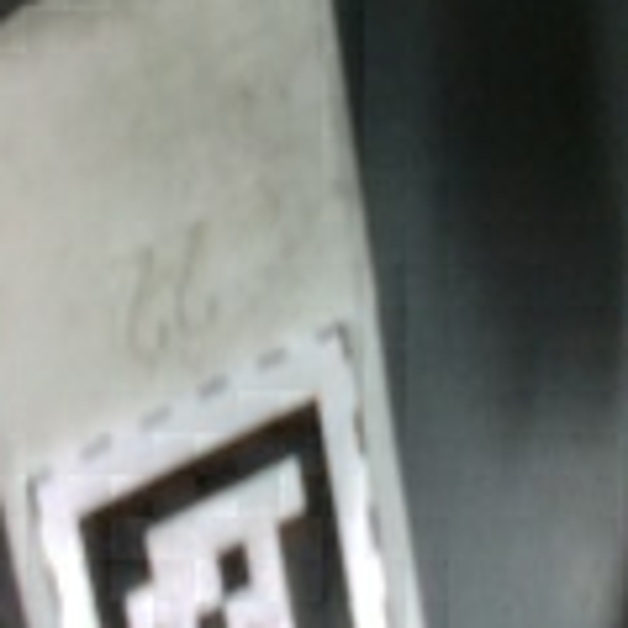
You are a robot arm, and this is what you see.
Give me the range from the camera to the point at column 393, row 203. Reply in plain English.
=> The camera is 0.092 meters from the point at column 393, row 203.
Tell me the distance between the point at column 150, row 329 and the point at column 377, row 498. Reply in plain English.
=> They're about 0.020 meters apart.
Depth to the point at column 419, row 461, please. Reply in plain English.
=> 0.098 meters, roughly.
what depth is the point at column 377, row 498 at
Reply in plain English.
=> The point at column 377, row 498 sits about 0.070 meters away.
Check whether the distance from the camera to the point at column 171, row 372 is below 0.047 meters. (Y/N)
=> N
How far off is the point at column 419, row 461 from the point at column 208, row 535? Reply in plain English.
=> About 0.036 meters apart.
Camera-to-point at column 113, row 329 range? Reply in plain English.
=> About 0.065 meters.
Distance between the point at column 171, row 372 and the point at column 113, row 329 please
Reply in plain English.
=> 0.005 meters
